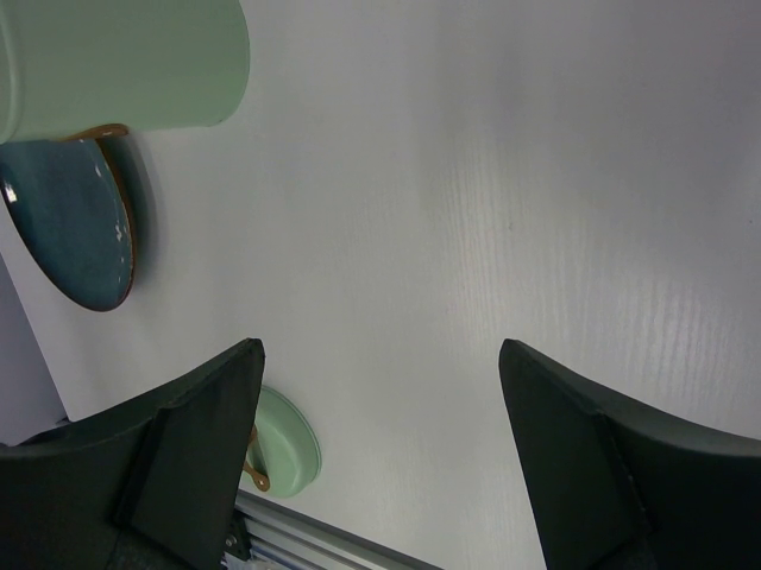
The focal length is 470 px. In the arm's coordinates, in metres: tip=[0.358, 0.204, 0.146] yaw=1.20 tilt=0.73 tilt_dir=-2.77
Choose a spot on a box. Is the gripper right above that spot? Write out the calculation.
Box: pixel (120, 65)
Where the gripper would land: (507, 252)
Error right in the image ≈ -0.176 m
Error up in the image ≈ 0.097 m
Image right, in the arm's axes = (cos(yaw), sin(yaw)) = (cos(1.20), sin(1.20)) = (0.362, 0.932)
Image up, in the arm's axes = (-sin(yaw), cos(yaw)) = (-0.932, 0.362)
Move = error right * image right + error up * image up = -0.176 * (0.362, 0.932) + 0.097 * (-0.932, 0.362) = (-0.154, -0.129) m
Goal = tip + move = (0.358, 0.204) + (-0.154, -0.129) = (0.204, 0.075) m
Length of the move = sqrt((-0.154)^2 + (-0.129)^2) = 0.201 m
Lined up (within 0.02 m)? 0.201 >= 0.02, so no
